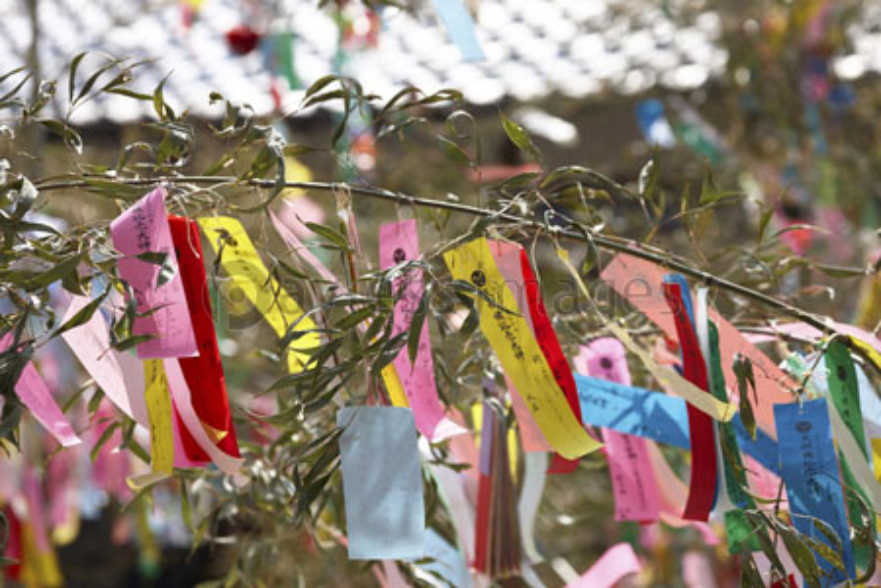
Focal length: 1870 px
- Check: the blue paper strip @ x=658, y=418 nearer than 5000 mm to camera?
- Yes
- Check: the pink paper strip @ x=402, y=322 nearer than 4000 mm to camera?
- Yes
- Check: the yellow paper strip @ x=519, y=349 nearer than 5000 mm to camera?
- Yes
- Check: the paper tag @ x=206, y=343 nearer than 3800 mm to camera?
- Yes
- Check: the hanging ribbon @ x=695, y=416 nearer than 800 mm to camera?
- No
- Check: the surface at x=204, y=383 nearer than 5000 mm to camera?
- Yes
